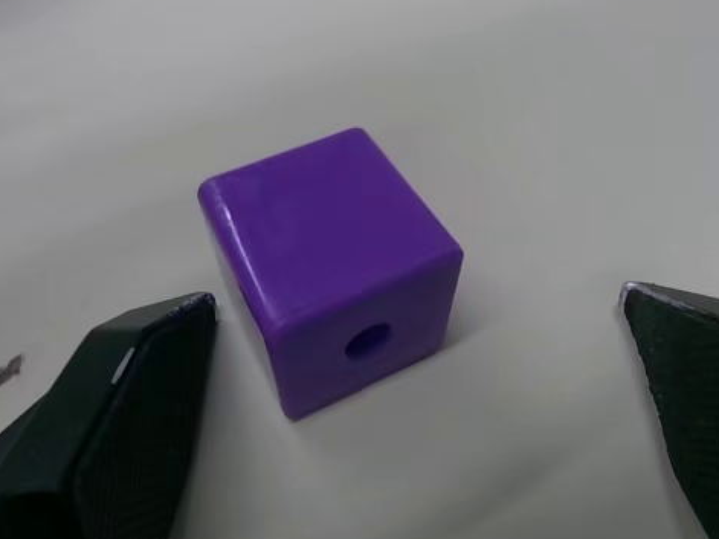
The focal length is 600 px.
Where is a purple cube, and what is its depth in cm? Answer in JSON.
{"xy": [330, 269], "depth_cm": 8.3}
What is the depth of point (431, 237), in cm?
8.6
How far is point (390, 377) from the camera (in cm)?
10.0
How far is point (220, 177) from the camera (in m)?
0.093
